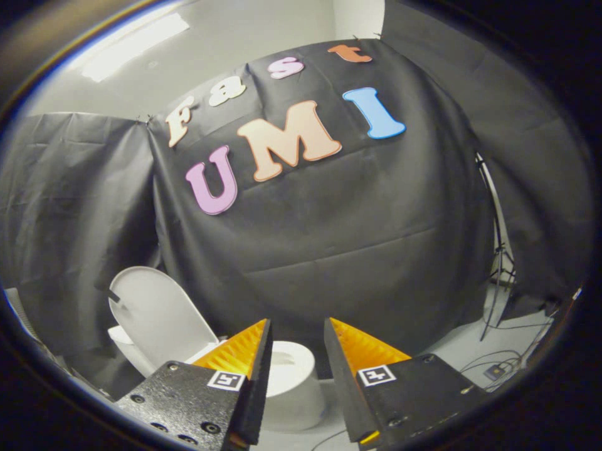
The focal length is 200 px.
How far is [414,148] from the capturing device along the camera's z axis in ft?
2.052

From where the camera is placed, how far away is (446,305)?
58.6 centimetres

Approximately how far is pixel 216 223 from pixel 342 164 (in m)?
0.584

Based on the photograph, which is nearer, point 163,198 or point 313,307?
point 313,307

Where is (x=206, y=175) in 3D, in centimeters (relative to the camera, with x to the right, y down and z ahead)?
(-43.6, -27.1, 83.8)

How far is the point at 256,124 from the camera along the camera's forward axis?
0.761 meters

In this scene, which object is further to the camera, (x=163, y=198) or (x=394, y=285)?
(x=163, y=198)

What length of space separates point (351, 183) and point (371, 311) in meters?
0.535

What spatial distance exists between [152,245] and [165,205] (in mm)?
247

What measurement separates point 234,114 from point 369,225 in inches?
32.66

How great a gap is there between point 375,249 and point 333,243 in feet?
0.487

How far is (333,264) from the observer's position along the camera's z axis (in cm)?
68.5

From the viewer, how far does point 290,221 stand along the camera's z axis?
731mm

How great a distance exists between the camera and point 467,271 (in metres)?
0.571

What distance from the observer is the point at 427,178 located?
2.021 feet

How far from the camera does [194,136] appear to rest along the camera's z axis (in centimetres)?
84.4

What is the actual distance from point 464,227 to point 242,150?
0.972 meters

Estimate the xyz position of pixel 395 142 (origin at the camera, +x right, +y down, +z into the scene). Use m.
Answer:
(0.357, -0.363, 0.643)

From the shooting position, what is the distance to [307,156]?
71.7cm

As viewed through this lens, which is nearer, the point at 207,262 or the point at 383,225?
the point at 383,225

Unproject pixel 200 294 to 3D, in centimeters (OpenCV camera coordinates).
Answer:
(-49.3, 38.6, 84.6)
